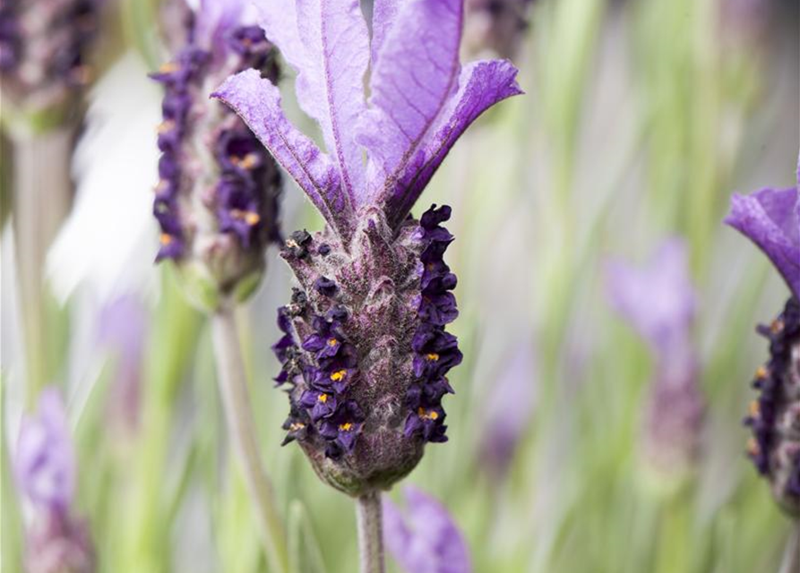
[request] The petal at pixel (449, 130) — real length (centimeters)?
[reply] Approximately 1.8 centimetres
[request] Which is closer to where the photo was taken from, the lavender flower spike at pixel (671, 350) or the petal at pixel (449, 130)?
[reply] The petal
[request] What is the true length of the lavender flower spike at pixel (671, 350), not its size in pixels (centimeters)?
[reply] Approximately 3.6 centimetres
